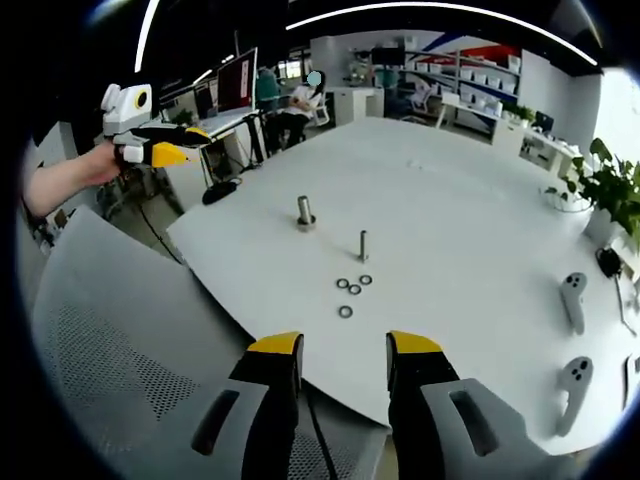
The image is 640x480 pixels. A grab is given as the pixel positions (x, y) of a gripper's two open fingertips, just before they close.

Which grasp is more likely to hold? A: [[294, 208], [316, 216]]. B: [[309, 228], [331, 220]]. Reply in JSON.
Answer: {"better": "A", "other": "misses"}

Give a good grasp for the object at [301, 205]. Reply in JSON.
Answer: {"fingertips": [[293, 214], [315, 208]]}

